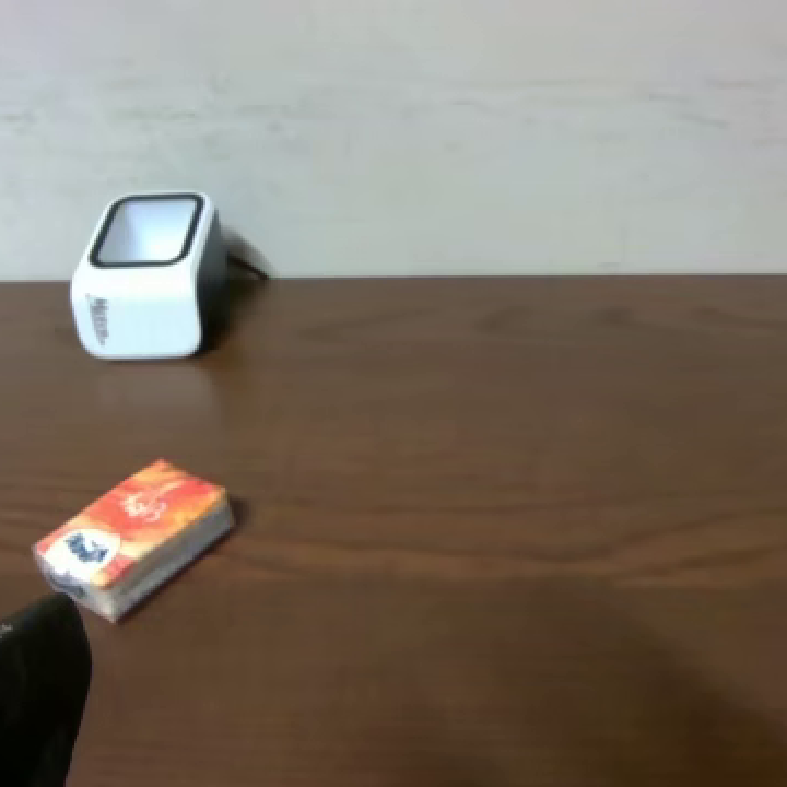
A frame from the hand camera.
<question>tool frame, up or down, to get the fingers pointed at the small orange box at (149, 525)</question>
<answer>down</answer>
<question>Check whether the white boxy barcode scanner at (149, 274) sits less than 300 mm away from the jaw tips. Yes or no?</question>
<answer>no</answer>
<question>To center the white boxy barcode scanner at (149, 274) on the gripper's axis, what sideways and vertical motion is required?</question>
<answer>left by 193 mm / down by 55 mm</answer>
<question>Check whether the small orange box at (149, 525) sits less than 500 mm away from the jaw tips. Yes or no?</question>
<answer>yes</answer>
